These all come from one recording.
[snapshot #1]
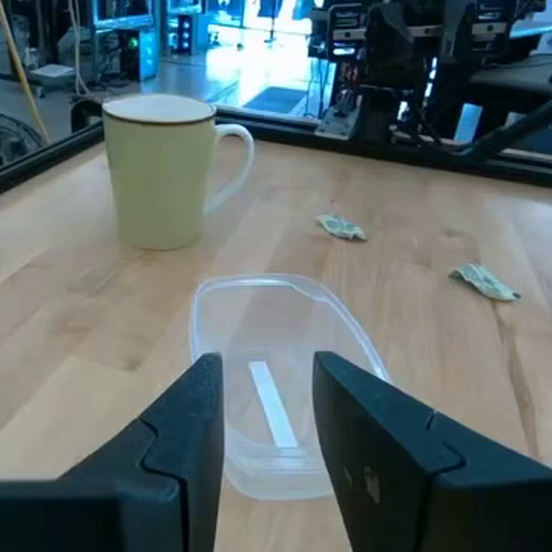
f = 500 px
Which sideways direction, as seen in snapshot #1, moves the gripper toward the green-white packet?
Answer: right
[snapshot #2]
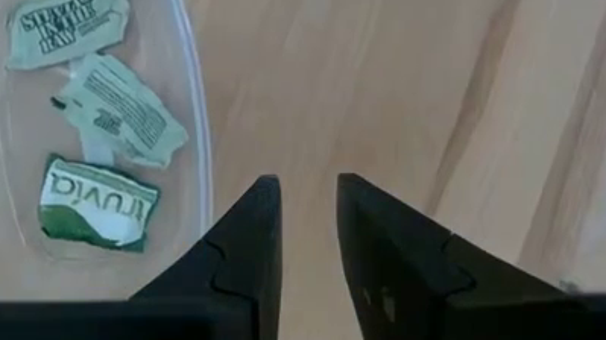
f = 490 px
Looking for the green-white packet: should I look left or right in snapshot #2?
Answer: left
